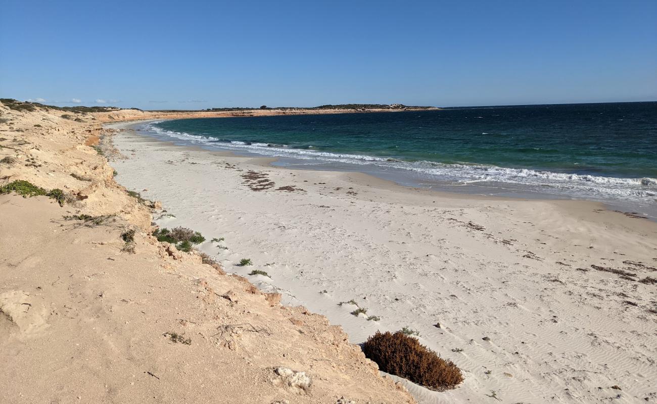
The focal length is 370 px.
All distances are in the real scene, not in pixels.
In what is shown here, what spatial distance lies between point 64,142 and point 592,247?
25.0m

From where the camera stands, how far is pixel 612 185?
17.5 m

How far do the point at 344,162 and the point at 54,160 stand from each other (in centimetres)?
1782

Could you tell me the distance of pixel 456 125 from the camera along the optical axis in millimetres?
68375

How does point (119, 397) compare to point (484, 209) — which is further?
point (484, 209)

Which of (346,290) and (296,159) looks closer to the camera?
(346,290)

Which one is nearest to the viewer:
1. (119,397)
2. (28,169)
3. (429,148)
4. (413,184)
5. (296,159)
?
(119,397)

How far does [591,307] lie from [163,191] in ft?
48.0

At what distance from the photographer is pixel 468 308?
6.91m

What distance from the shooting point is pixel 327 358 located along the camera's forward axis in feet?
14.9

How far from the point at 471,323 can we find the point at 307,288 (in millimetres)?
3105

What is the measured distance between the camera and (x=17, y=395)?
3.22 m

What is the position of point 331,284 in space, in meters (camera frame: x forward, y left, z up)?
(7.65, -0.07, -1.71)

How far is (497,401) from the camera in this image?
4762 mm

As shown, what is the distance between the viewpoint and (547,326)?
6.43 meters

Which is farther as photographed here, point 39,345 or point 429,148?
point 429,148

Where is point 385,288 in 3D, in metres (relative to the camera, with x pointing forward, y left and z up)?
(7.55, -1.17, -1.77)

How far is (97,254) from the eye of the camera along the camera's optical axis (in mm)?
5609

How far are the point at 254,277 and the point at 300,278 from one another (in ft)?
3.15

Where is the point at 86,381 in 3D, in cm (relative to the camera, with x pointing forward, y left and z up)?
(343, 225, -166)

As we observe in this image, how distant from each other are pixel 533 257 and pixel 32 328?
994 cm

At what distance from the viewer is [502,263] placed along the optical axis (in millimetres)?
8914

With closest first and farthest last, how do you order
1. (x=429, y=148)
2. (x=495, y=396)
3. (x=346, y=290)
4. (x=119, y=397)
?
(x=119, y=397) → (x=495, y=396) → (x=346, y=290) → (x=429, y=148)
